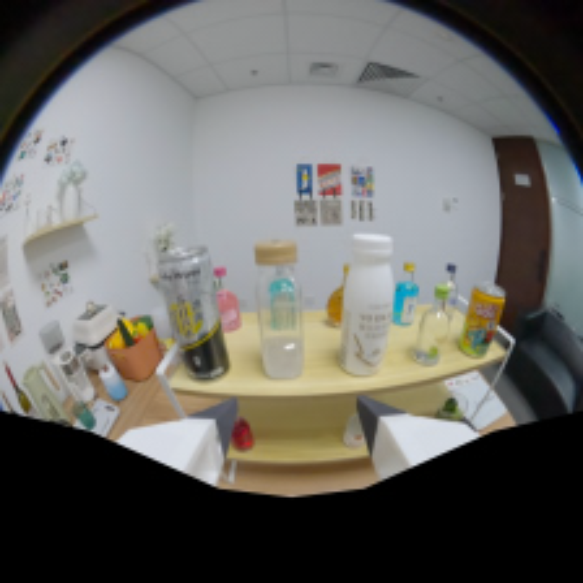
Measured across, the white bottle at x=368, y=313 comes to 4.6 cm.
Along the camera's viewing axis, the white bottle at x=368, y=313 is 20.4 cm out.
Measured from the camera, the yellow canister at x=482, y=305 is 20.4 cm away.
